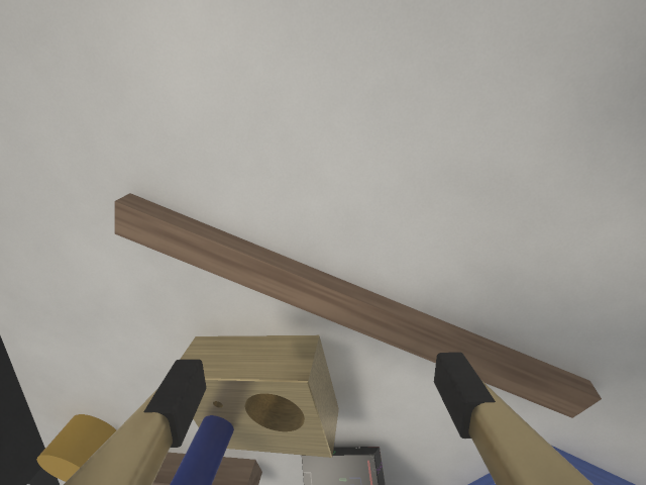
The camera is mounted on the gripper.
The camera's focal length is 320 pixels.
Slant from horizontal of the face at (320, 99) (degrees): 0
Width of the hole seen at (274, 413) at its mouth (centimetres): 3
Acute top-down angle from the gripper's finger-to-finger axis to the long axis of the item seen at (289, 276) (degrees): 21
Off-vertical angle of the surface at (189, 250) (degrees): 90
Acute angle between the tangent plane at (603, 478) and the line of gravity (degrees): 0
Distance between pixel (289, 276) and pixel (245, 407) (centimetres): 8
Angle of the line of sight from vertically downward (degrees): 32
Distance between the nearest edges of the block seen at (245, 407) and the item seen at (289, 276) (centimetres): 2
